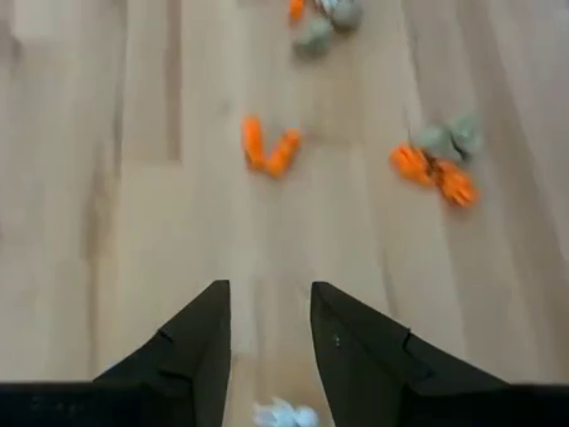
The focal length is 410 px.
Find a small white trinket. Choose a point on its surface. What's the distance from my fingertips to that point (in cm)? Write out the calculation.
Where the fingertips would meet: at (273, 299), depth ≈ 11.0 cm
Small white trinket: at (277, 416), depth ≈ 23.1 cm
Forward = object depth - fingertip depth = 23.1 - 11.0 = 12.1 cm
Right of the fingertips ≈ 1.4 cm
Down from the fingertips ≈ 8.8 cm
Distance = sqrt(forward^2 + right^2 + down^2) = sqrt(12.1^2 + 1.4^2 + 8.8^2) = 15.0 cm
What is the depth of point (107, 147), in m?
0.285
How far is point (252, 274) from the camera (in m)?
0.263
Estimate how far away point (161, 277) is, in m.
0.261
